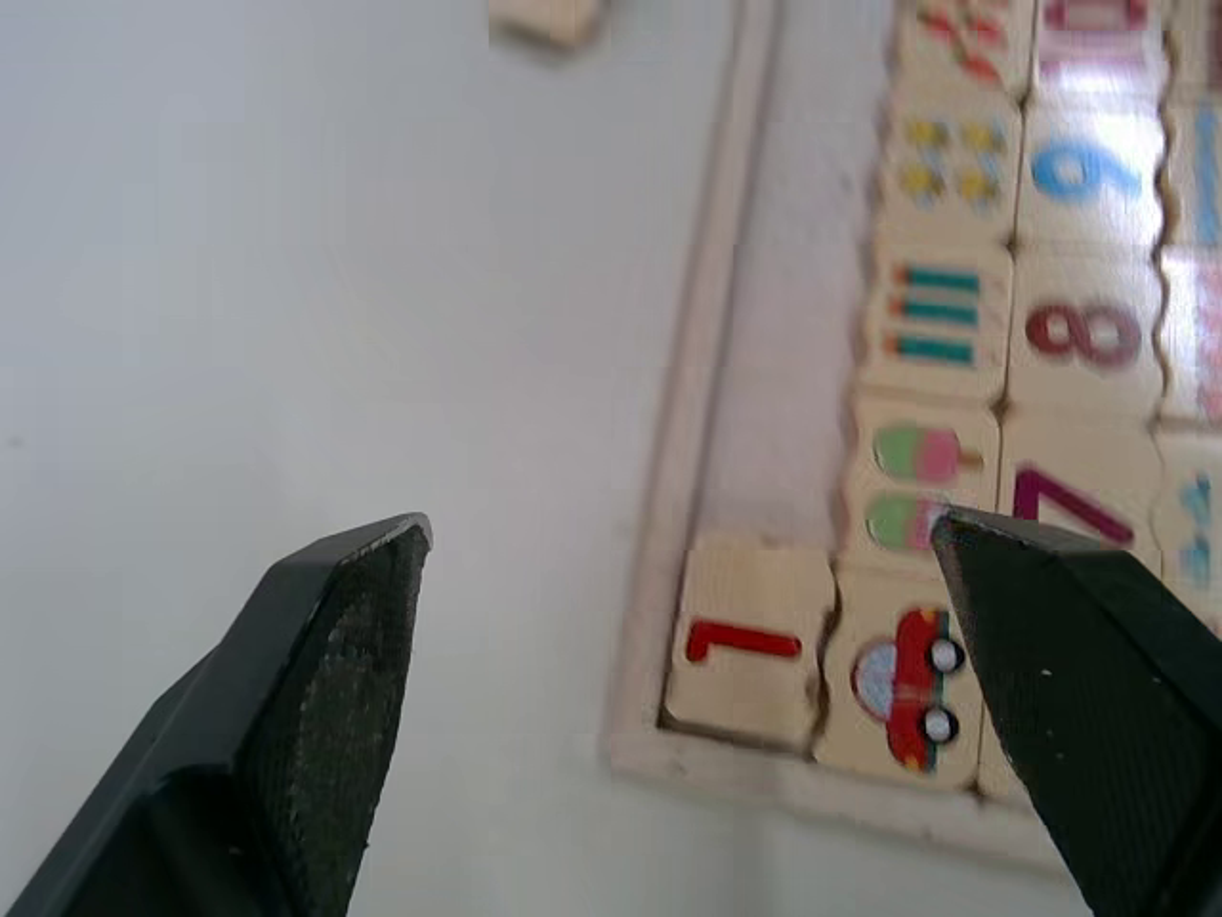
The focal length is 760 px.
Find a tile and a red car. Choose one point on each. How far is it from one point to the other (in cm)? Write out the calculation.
Tile: at (757, 600), depth: about 14.1 cm
Red car: at (902, 673), depth: about 13.4 cm
Difference in the image plane: about 2.7 cm
Depth difference = 14.1 - 13.4 = 0.7 cm
Distance = sqrt(difference in the image plane^2 + depth difference^2) = sqrt(2.7^2 + 0.7^2) = 2.8 cm
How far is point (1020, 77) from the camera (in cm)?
16.3
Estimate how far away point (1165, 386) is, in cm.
14.1
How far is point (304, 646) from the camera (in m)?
0.07
